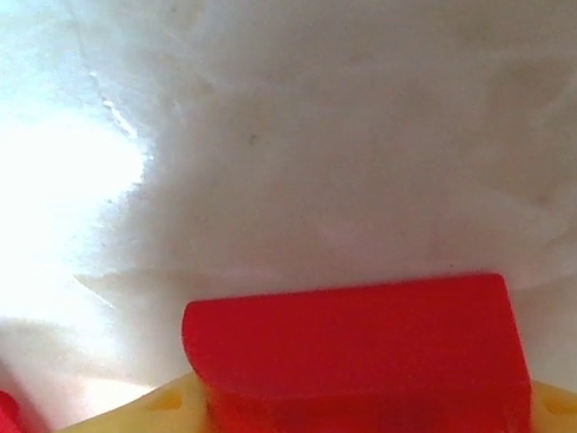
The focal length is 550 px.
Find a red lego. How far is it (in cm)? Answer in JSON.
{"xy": [371, 404], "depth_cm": 7.2}
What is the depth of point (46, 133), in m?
0.068
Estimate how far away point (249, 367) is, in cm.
7.5
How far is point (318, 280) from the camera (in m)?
0.081
